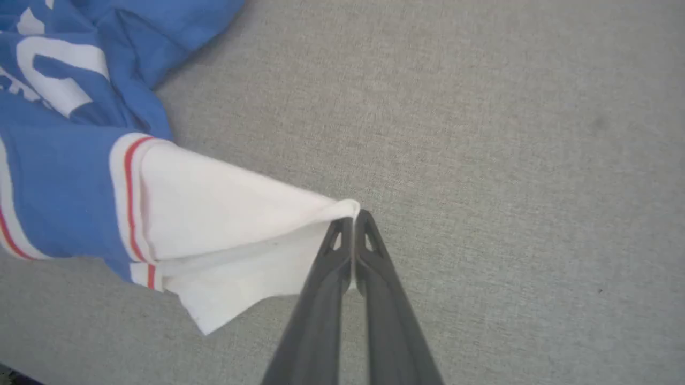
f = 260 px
> How far back from the lens is point (505, 334), in mm? Digits only.
147
> How far is point (184, 126) from where the picture was taken, in mm? Digits only.
170
> Tell which is farther away: point (472, 220) or point (320, 32).
point (320, 32)
> Estimate the distance between the camera and point (358, 117). Answer in mm. Digits only.
172
> What is the Euclidean distance between point (320, 32) and point (184, 126), in mm? Digits only.
113
> distance point (472, 220) and point (505, 334)
Answer in mm. Digits only.
66
